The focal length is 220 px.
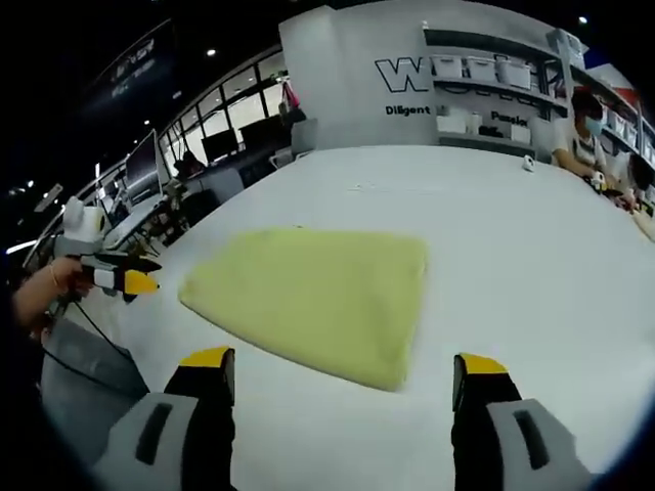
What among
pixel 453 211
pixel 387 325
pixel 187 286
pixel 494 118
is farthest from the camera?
pixel 494 118

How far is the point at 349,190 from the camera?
51.7 cm

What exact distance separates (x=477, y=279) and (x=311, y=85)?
2808 mm

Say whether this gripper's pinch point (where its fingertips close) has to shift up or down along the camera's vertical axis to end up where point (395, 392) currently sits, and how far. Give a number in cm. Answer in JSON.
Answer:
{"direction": "down", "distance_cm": 6.0}

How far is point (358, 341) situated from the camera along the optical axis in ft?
0.652

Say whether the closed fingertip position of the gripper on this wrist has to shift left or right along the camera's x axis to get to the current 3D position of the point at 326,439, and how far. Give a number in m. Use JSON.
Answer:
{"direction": "left", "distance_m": 0.022}

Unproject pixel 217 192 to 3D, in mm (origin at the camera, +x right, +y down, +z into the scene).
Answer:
(-1430, -736, 2146)

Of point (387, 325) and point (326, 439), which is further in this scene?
point (387, 325)

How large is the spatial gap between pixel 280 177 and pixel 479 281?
2.507 feet

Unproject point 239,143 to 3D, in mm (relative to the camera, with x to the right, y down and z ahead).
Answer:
(-1932, -2165, 3427)

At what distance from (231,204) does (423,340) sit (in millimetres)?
693

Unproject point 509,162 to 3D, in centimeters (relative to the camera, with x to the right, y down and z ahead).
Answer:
(68.1, -37.8, 60.9)

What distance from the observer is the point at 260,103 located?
2.949 meters

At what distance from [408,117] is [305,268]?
259.8 centimetres

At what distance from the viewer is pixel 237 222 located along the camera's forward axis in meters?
0.500

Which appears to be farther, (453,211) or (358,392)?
(453,211)

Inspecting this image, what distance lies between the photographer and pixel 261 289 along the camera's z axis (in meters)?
0.281

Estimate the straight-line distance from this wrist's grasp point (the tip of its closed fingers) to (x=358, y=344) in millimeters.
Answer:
75

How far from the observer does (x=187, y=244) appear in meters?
0.473

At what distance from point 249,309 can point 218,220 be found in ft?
1.388

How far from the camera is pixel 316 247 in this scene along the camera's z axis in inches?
13.27

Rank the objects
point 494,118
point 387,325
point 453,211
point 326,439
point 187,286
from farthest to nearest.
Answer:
point 494,118, point 453,211, point 187,286, point 387,325, point 326,439

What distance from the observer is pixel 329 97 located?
209.4cm

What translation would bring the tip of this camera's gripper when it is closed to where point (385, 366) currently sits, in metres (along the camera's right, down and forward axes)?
(0.029, 0.044, 0.044)

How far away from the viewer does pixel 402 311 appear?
0.217 metres

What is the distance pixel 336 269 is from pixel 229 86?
4686mm

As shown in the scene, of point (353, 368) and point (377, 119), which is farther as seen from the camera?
point (377, 119)
